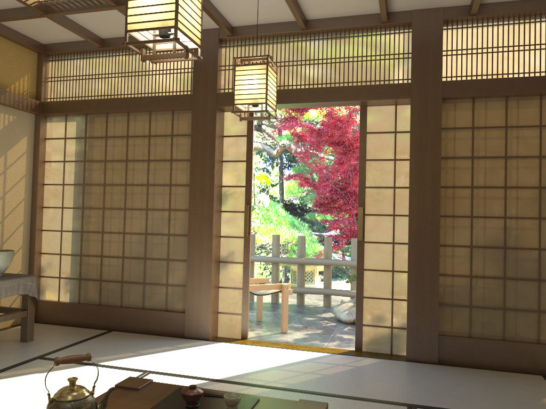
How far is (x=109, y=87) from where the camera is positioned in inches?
196

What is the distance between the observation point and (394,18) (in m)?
4.11

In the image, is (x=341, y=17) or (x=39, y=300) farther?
(x=39, y=300)

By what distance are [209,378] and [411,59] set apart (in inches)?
120

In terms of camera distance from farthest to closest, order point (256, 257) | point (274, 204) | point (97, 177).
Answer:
point (274, 204), point (256, 257), point (97, 177)

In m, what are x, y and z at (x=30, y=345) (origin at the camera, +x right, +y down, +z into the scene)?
(-2.11, 1.23, 4.13)

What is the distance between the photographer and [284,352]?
4.12 meters

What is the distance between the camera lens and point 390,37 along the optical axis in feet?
13.8

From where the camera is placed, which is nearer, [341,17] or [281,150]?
[341,17]

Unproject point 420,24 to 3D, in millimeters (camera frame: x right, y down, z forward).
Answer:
(1265, -1543, 4042)

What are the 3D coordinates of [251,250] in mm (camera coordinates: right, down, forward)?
(-325, 712, 7302)

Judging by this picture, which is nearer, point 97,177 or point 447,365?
point 447,365

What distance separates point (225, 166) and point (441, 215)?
2079 millimetres

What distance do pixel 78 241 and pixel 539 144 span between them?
4477 millimetres

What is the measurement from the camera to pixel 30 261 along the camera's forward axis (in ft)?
16.6

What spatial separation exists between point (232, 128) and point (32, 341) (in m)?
2.69

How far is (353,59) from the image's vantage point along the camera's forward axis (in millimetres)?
4282

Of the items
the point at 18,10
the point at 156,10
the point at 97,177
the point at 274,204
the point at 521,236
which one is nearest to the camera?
the point at 156,10

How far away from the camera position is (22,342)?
166 inches

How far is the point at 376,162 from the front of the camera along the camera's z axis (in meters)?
4.30

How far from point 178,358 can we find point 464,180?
2.80 meters

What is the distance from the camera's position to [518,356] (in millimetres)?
3784

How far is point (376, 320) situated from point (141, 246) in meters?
2.41
